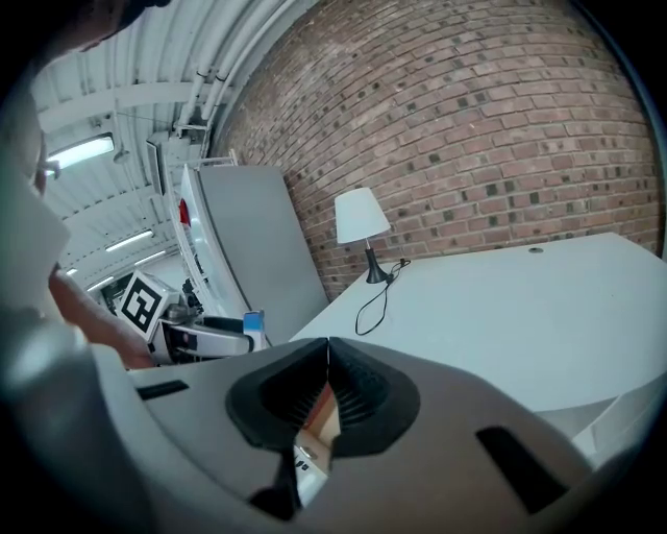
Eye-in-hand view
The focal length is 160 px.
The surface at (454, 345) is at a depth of 23.0 cm.
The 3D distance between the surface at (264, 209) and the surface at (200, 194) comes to 33.4 cm.
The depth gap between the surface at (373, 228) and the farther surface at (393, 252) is 24.0 cm.
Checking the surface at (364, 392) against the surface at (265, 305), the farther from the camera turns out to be the surface at (265, 305).
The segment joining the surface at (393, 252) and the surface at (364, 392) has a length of 76.4 cm.
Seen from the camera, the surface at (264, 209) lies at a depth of 81.0 cm.
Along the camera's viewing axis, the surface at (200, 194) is 55.5 cm out.
